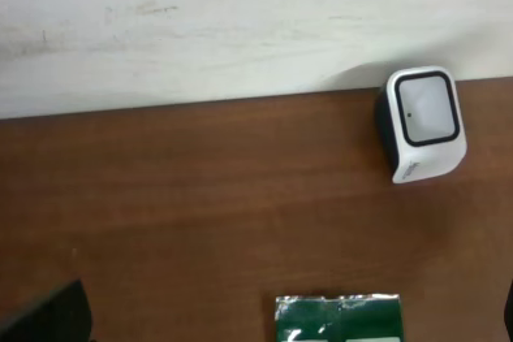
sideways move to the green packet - right 4 centimetres
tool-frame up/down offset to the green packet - down 30 centimetres
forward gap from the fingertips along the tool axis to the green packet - 25 centimetres
